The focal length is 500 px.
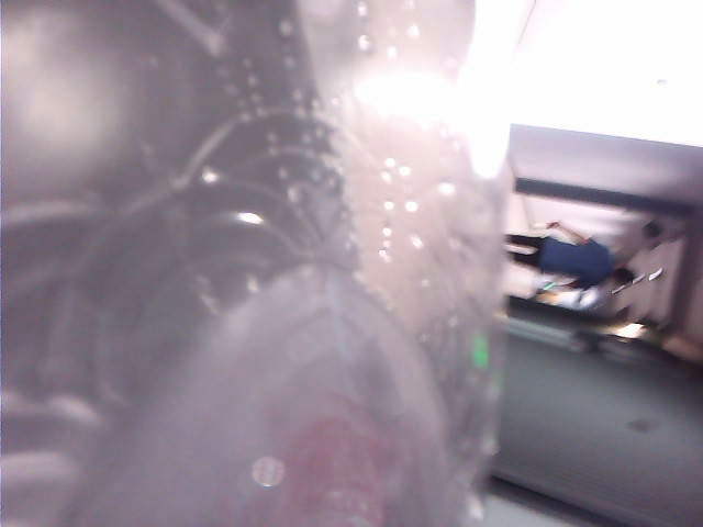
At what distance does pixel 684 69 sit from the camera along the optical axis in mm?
4170

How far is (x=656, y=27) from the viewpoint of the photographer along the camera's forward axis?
425.1 centimetres

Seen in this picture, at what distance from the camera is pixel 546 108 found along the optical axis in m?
4.484

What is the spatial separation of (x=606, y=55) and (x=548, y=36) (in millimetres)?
528

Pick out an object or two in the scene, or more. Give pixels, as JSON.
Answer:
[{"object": "wet bottle", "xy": [330, 372]}]

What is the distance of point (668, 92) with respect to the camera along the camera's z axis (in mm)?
4200

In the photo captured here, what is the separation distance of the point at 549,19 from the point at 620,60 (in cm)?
72.7

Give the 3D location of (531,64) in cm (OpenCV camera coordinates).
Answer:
(157.0, -179.3, 454.9)

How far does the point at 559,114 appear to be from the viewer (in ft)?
14.596

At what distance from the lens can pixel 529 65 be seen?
179.19 inches

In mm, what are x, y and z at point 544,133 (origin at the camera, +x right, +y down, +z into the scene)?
(1697, -1171, 4565)

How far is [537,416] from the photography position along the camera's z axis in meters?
2.459

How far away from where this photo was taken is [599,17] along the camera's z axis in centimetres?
440.0

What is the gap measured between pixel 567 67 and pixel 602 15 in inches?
20.48
